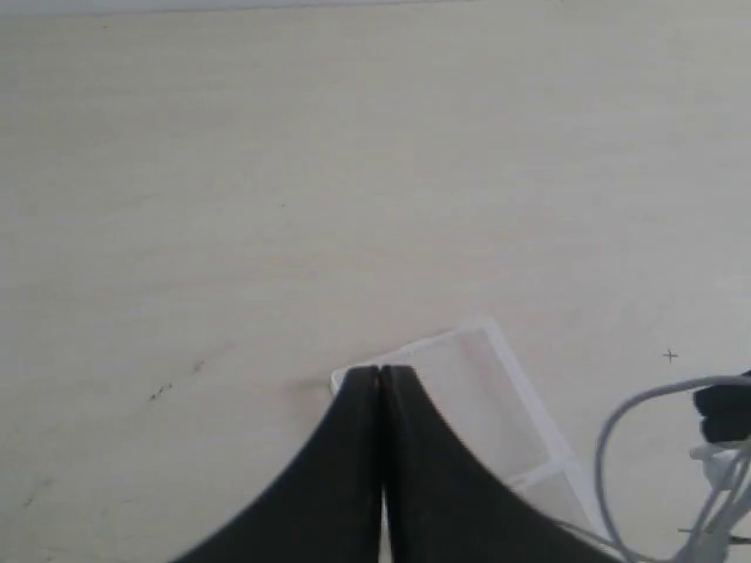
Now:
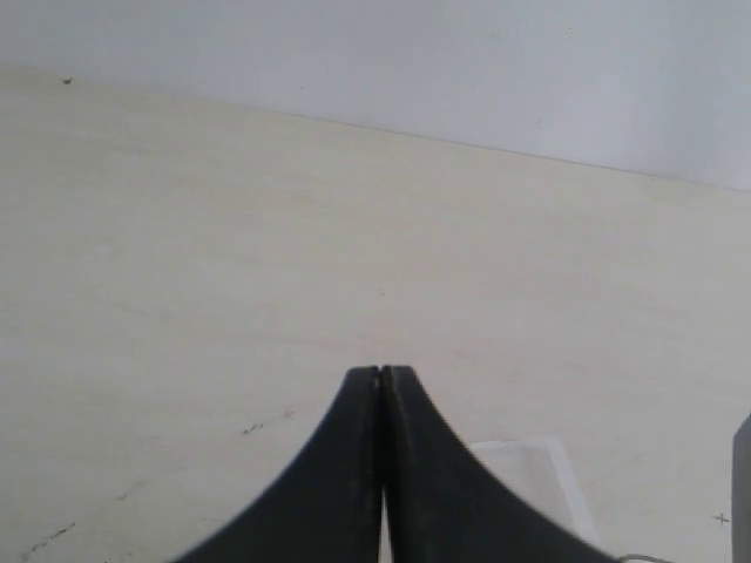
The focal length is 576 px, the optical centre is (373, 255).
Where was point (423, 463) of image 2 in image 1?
on the gripper
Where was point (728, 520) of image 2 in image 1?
[675, 354]
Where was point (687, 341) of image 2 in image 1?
[615, 177]
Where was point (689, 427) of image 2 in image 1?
[626, 268]
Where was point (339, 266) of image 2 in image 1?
[226, 185]
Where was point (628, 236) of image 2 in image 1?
[542, 73]
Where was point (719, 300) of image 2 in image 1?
[646, 123]
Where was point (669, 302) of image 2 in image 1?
[593, 137]
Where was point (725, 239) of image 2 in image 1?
[646, 52]
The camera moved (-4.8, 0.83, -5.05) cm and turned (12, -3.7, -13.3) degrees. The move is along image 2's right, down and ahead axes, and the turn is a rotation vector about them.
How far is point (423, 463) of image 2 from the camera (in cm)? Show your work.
Same point in image 1: it moves with the camera, so can't triangulate
Depth ≈ 8.0 cm
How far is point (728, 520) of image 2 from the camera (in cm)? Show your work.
Same point in image 1: (675, 354)
Lens distortion: small
With the camera's turn undone = (675, 354) rotated by (-12, 3.7, 13.3) degrees = (700, 572)
Parallax in y = 572 − 520 = 52 px
Pixels from centre = 572 − 255 = 317 px
Depth = (focal length × move down − pixels from centre × move ahead) / parallax = (576 × 0.83 − 317 × (-5.05)) / 52 = (478.08 − (-1600.85)) / 52 = 2078.93 / 52 = 40.0 cm
